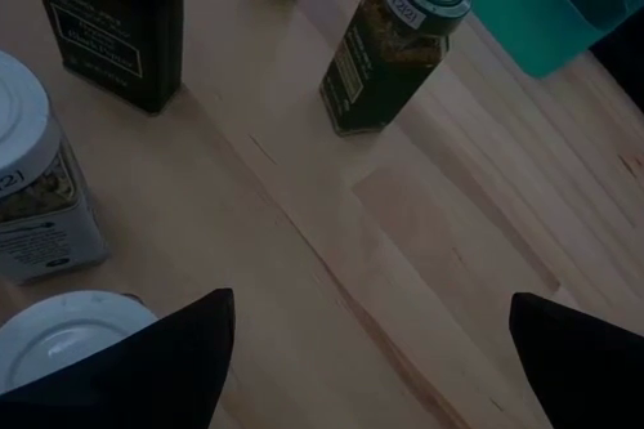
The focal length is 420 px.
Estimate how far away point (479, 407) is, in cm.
25.5
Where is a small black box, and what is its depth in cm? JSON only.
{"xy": [119, 34], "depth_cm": 19.3}
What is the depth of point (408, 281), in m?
0.27
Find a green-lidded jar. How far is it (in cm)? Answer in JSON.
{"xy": [393, 47], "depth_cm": 21.4}
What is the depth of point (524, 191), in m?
0.33
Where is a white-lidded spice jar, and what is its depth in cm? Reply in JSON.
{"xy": [9, 214], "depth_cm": 13.0}
